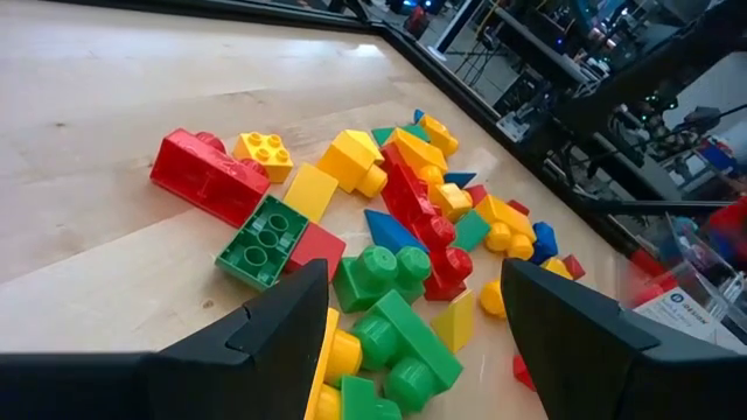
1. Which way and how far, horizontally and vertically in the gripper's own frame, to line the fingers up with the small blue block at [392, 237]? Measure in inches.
right 0.1 / down 2.5
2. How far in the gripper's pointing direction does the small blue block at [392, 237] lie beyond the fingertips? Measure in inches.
7.1
